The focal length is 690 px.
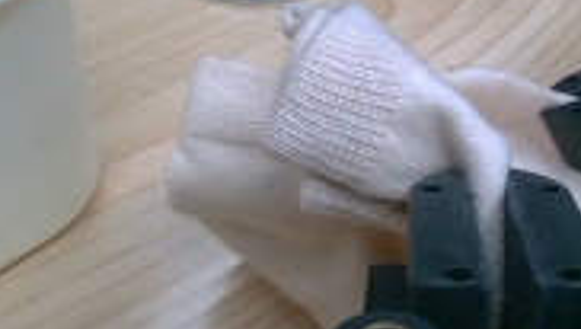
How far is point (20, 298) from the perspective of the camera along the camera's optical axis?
0.176 m

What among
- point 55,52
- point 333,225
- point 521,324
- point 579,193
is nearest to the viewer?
point 521,324

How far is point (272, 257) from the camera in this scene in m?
0.151

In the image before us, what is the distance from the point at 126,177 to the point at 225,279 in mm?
42

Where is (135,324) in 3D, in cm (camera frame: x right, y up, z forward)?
(-3.6, -3.8, 17.2)

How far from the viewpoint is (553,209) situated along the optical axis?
0.087 meters

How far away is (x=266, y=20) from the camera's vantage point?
242 mm

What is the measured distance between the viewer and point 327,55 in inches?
4.17

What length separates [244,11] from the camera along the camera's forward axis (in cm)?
24.5

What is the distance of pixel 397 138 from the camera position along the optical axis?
102mm

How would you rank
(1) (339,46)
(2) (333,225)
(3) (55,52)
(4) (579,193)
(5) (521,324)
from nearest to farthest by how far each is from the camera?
(5) (521,324) → (1) (339,46) → (2) (333,225) → (3) (55,52) → (4) (579,193)

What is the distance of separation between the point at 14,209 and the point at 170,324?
0.043 meters

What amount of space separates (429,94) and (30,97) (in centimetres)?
8.6

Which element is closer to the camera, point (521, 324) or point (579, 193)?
point (521, 324)

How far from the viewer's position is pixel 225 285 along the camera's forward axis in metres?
0.179

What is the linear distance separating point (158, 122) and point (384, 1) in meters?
0.096

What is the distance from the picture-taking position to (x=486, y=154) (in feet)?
0.316

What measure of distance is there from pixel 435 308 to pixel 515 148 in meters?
0.127

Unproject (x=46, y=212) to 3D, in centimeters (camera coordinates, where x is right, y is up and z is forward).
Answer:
(-5.6, -1.2, 17.5)

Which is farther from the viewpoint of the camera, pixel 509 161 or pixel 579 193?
pixel 579 193

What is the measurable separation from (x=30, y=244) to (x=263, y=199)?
0.074 metres

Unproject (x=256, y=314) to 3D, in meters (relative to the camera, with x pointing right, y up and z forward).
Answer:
(-0.008, -0.037, 0.174)
